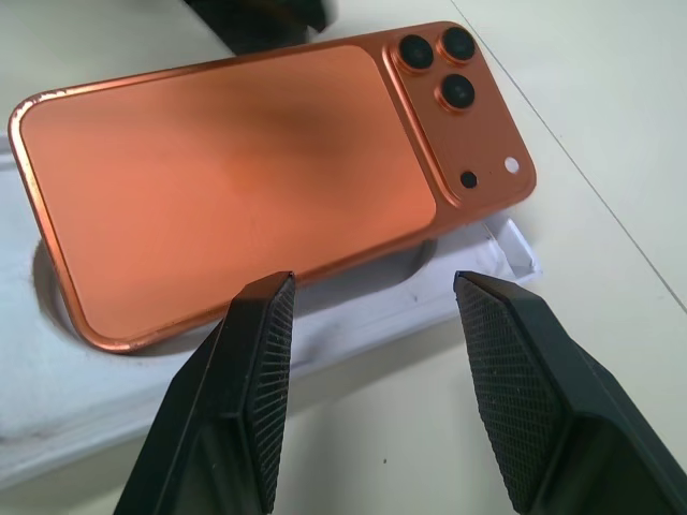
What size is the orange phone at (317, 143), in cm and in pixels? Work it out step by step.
Real size ≈ 16.3 cm
Edges: (43, 237), (494, 83)
Size in the image = √((494 - 43)² + (237 - 83)²) = 477 px
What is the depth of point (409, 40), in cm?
15.5
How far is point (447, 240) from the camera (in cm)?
17.4
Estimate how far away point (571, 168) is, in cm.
22.8
